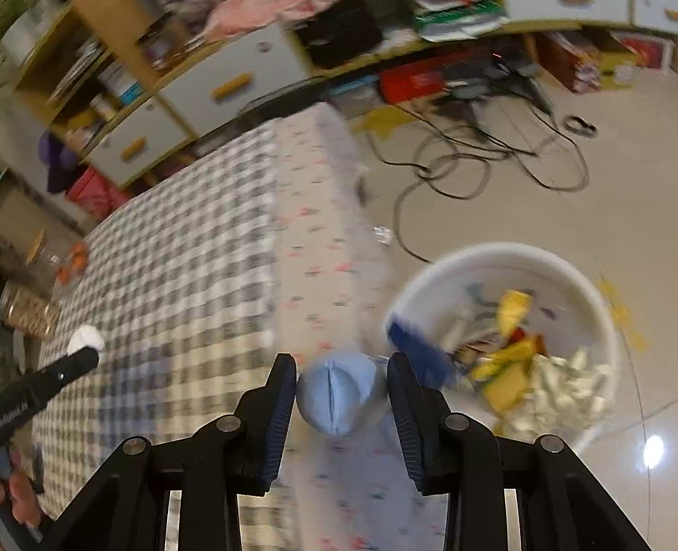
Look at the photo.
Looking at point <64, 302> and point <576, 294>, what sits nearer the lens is point <576, 294>.
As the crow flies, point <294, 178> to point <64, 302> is 57.3 centimeters.
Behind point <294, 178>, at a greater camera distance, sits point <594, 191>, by 14.3 centimeters.
